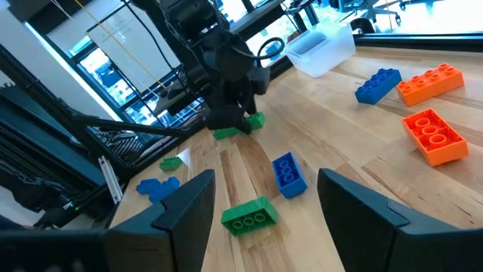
- To swap the green block at pixel (245, 218) and the blue block at pixel (383, 81), which way should someone at the camera slide the green block at pixel (245, 218), left or right?
= right
- To move the view from the blue block at pixel (383, 81) over to the green block at pixel (245, 218), should the camera pan left or right?
= left
- Using screen coordinates where y increases downward, is the dy needed to move a cursor from the blue block at pixel (383, 81) to the green block at pixel (245, 218) negative or positive?
= positive
- If a loop walks image rows from top to bottom, which of the blue block at pixel (383, 81) or the green block at pixel (245, 218) does it hit first?
= the blue block
